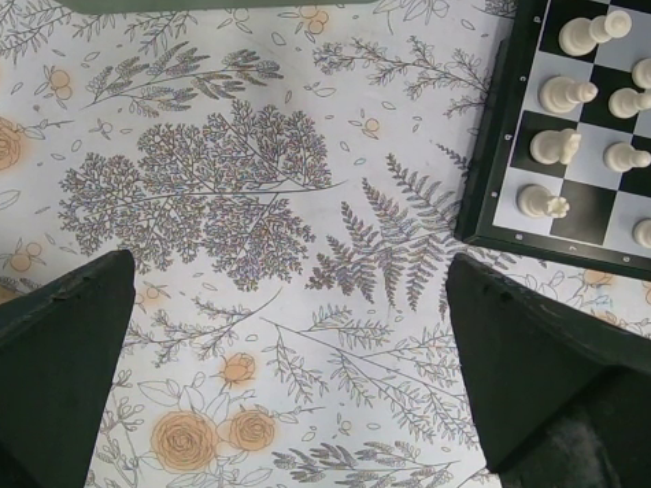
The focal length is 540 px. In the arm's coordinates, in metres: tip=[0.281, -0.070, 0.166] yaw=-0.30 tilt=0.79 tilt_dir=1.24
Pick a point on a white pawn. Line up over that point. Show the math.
White pawn: pixel (625, 103)
Spot straight below the gripper: (281, 206)
Offset right in the picture: about 0.181 m
Offset up in the picture: about 0.058 m
Picture right, in the arm's axes = (cos(yaw), sin(yaw)) = (cos(-0.30), sin(-0.30)) = (0.955, -0.296)
Picture up, in the arm's axes = (-sin(yaw), cos(yaw)) = (0.296, 0.955)
Move = offset right * picture right + offset up * picture up = 0.181 * (0.955, -0.296) + 0.058 * (0.296, 0.955) = (0.190, 0.002) m
New position = tip + move = (0.281, -0.070) + (0.190, 0.002) = (0.471, -0.068) m
Distance to move = sqrt(0.190^2 + 0.002^2) = 0.190 m
Already lined up (within 0.02 m)? 0.190 >= 0.02, so no
